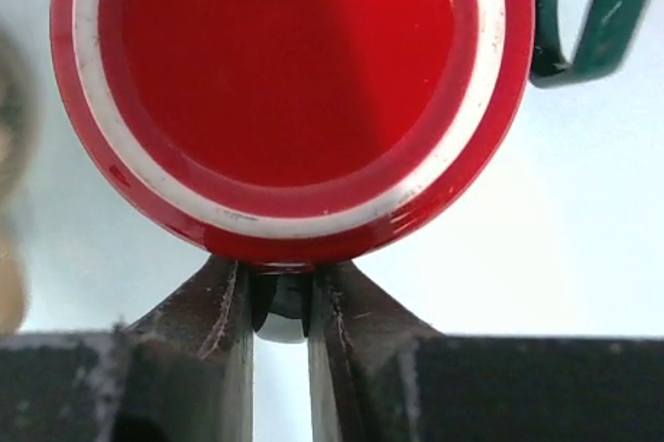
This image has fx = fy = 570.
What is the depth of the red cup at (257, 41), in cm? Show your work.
Actual size ~ 8.1 cm
Endpoints: (52, 41), (531, 41)
Size in the image = 531 - 52 = 479 px
Depth = focal length * actual size / size in the image = 570 * 8.1 / 479 = 9.6 cm
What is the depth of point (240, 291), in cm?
9.8
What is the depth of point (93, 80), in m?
0.097
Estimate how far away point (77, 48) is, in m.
0.097
